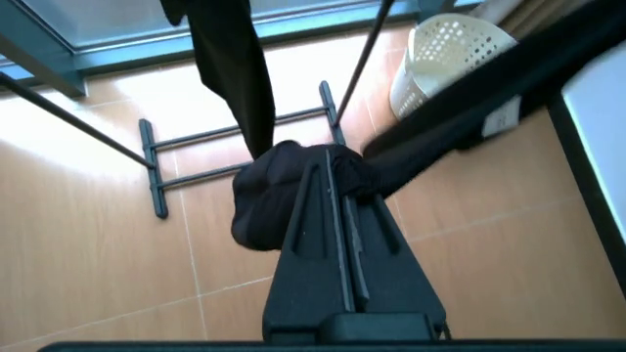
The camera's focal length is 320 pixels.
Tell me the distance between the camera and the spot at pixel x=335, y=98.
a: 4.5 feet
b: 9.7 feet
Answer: a
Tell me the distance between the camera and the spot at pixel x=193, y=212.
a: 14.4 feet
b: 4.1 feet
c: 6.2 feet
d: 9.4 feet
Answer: b
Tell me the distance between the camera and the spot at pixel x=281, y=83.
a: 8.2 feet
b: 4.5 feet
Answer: b
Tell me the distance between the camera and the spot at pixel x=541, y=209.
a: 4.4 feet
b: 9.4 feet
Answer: a
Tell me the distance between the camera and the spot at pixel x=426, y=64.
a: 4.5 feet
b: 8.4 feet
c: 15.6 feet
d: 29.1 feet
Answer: a
